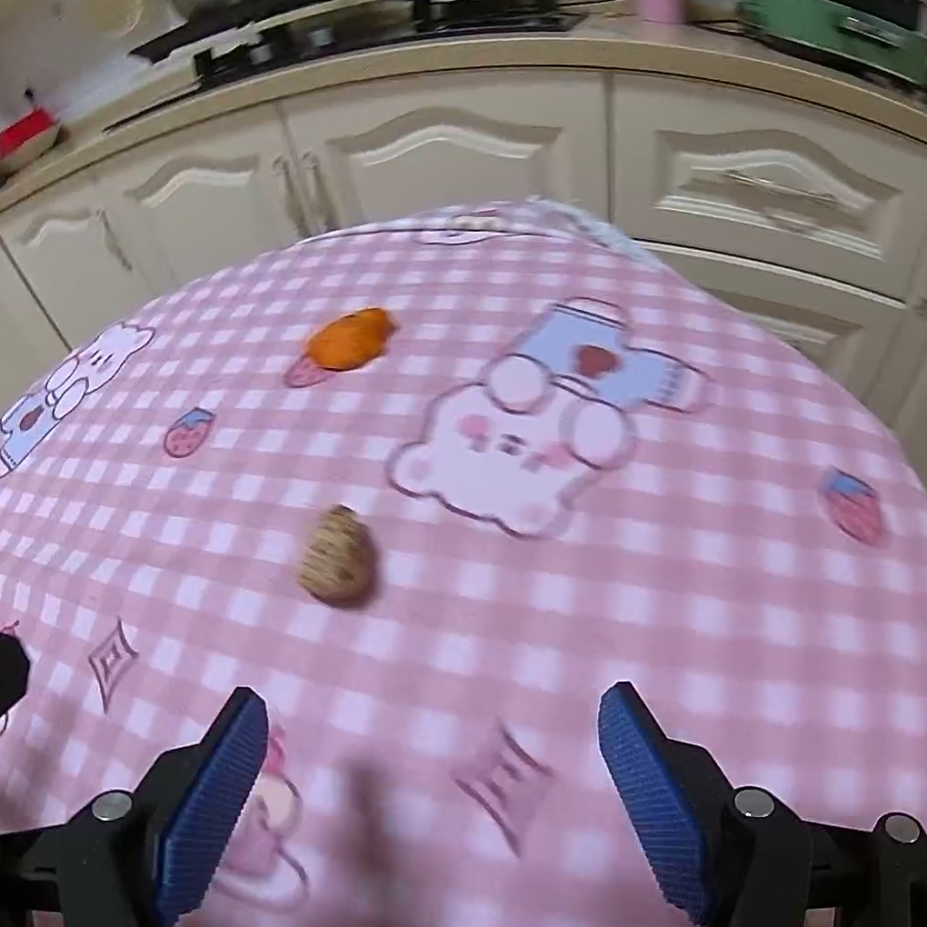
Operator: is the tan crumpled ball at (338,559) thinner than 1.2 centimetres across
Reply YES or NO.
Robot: NO.
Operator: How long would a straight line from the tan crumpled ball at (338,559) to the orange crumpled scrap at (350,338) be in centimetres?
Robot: 12.0 centimetres.
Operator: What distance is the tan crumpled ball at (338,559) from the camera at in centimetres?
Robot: 16.6 centimetres.
